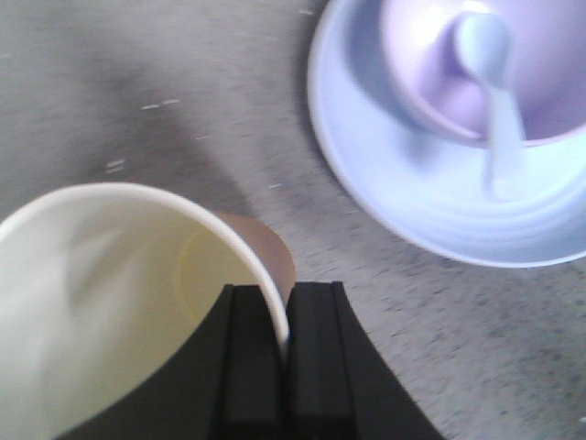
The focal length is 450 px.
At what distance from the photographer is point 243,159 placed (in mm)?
292

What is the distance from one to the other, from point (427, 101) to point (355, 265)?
112mm

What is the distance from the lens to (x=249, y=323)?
0.094m

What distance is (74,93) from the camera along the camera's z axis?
306 millimetres

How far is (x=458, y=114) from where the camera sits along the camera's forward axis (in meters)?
0.282

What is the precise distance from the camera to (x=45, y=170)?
295mm

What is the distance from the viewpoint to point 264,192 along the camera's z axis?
0.942 ft

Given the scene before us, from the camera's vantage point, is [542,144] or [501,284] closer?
[542,144]

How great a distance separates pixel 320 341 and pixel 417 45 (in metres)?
0.252

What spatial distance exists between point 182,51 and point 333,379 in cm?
27.8

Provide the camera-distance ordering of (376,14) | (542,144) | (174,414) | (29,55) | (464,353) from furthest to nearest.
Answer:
(29,55) > (376,14) > (464,353) > (542,144) > (174,414)

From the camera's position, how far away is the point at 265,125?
0.296 meters

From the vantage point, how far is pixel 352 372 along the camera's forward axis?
8.0 centimetres

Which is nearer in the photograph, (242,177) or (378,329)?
(378,329)

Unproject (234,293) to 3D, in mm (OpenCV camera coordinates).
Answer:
(-11, 21, 106)

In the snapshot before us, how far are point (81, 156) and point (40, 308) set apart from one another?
179 mm

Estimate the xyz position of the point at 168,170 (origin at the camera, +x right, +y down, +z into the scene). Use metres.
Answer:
(-0.074, -0.022, 0.293)

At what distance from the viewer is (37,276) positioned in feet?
0.452

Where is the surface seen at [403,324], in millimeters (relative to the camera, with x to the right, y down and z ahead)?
(72, 72, 270)

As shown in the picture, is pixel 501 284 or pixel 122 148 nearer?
pixel 501 284

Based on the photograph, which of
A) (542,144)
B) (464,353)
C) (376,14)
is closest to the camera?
(542,144)

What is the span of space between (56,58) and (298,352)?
1.001 feet

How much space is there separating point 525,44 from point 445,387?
21.4 cm
